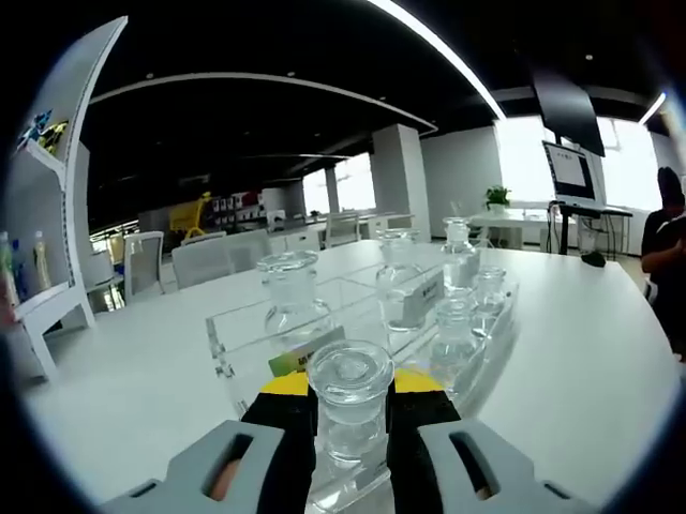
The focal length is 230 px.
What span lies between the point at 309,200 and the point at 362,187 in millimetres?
1448

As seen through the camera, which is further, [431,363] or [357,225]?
[357,225]

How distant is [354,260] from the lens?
81.5 cm

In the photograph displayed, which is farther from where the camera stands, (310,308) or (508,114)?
(508,114)

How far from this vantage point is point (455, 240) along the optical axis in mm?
267

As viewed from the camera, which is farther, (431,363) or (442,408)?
(431,363)

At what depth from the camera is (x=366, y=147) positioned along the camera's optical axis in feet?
16.52

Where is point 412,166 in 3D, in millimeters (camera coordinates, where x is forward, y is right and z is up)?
(4077, 1223, 1859)

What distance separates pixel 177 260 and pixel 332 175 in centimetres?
547.4

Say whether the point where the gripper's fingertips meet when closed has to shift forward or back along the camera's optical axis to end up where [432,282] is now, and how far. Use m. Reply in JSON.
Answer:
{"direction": "forward", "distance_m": 0.071}

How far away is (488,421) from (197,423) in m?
0.28

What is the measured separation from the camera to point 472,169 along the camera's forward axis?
13.555ft

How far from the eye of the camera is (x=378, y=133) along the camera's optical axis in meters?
4.17

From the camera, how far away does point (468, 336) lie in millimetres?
173

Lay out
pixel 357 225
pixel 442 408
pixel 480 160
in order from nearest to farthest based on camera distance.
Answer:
pixel 442 408, pixel 357 225, pixel 480 160

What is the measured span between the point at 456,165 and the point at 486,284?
518.6 cm

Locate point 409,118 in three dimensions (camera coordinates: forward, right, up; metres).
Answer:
(3.715, 1.181, 2.807)

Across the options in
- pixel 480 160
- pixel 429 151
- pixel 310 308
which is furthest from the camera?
pixel 429 151

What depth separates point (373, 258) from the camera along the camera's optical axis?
80.6cm

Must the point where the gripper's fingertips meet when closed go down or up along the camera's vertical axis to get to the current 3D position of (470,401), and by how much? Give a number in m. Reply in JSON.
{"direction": "down", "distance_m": 0.083}

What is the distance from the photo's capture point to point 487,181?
3.95 metres

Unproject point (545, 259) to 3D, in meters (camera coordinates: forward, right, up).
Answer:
(0.505, 0.599, 0.004)

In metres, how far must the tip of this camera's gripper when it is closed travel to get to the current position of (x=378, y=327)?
0.05

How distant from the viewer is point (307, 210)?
5.74m

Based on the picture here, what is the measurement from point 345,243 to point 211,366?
2.57 meters

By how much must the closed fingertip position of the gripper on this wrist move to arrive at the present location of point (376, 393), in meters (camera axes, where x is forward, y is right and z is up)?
(-0.043, 0.014, -0.004)

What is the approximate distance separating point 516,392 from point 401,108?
433.1 cm
